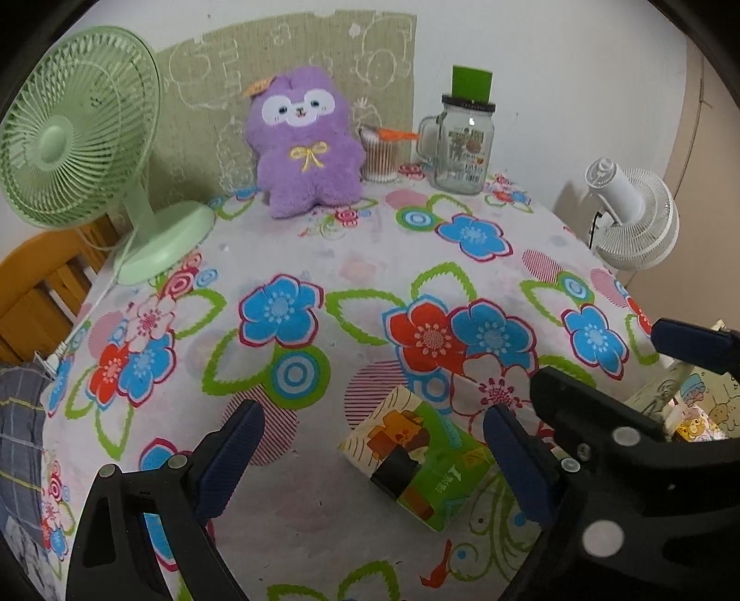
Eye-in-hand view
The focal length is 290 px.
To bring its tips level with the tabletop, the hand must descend 4.7cm.
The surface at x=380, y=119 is 8.1cm above the tabletop.
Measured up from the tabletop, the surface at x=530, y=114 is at 12.3cm.
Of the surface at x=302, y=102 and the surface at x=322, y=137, the surface at x=322, y=137 is lower.
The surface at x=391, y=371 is 0.0cm above the tabletop.
